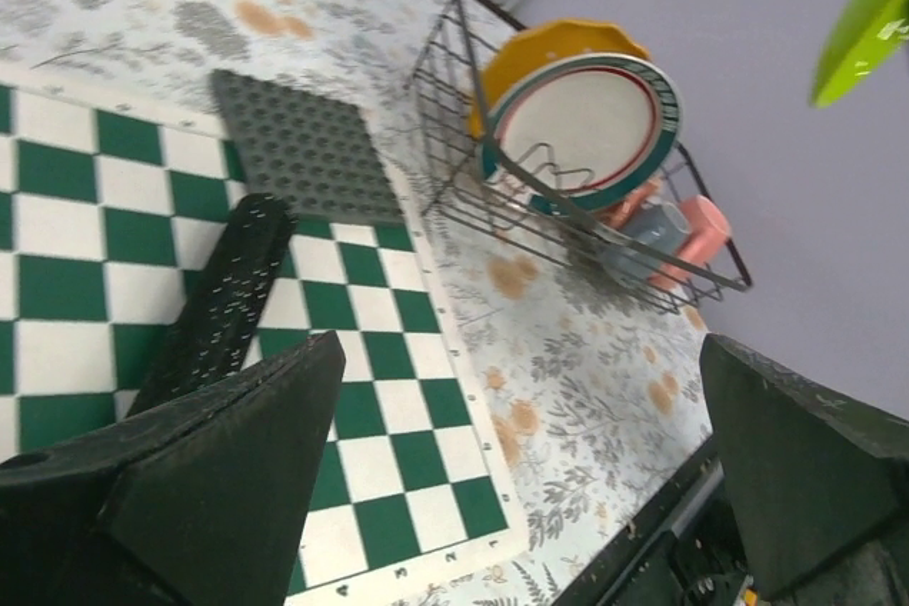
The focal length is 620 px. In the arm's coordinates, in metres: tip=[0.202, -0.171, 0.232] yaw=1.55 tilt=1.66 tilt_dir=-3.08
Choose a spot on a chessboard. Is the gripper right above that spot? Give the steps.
Chessboard: at (79, 177)
Where the gripper would land: (176, 591)
Offset right in the image ≈ -0.131 m
Offset up in the image ≈ 0.183 m
Image right, in the arm's axes = (cos(yaw), sin(yaw)) = (cos(1.55), sin(1.55)) = (0.021, 1.000)
Image up, in the arm's axes = (-sin(yaw), cos(yaw)) = (-1.000, 0.021)
Move = offset right · image right + offset up · image up = -0.131 · (0.021, 1.000) + 0.183 · (-1.000, 0.021) = (-0.186, -0.127) m
New position = tip + move = (0.202, -0.171) + (-0.186, -0.127) = (0.016, -0.298) m
Length of the move = √((-0.186)² + (-0.127)²) = 0.225 m
Lined up (within 0.02 m)? 0.225 ≥ 0.02, so no
